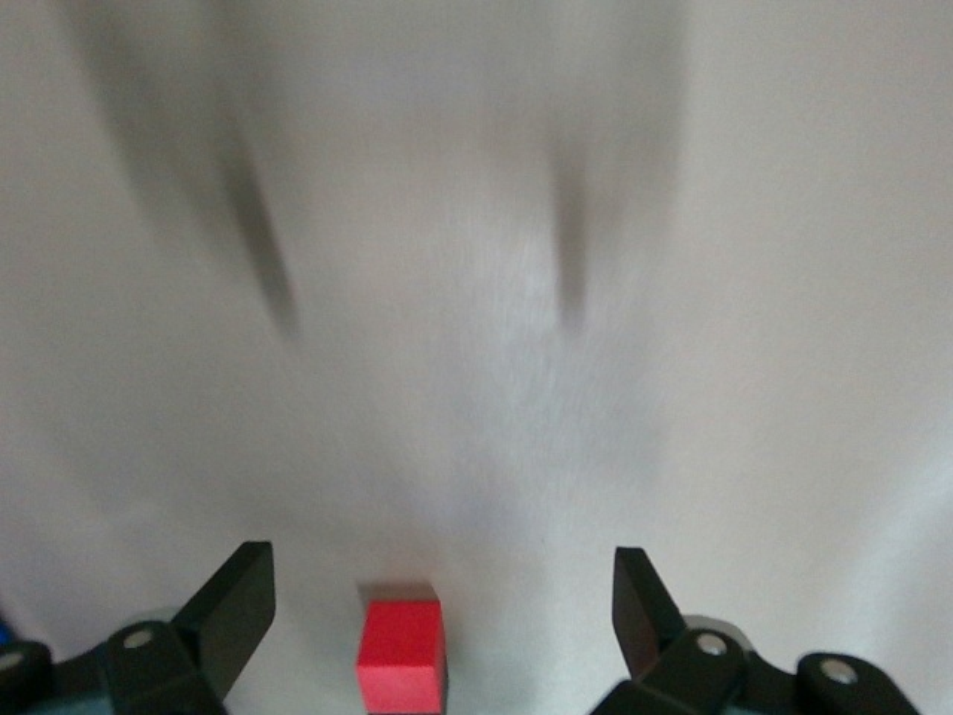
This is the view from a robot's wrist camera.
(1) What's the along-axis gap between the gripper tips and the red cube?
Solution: 5.3 centimeters forward.
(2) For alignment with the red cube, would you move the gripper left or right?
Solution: It's left for the red cube.
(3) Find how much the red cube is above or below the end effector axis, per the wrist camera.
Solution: 5.5 centimeters down in the wrist view.
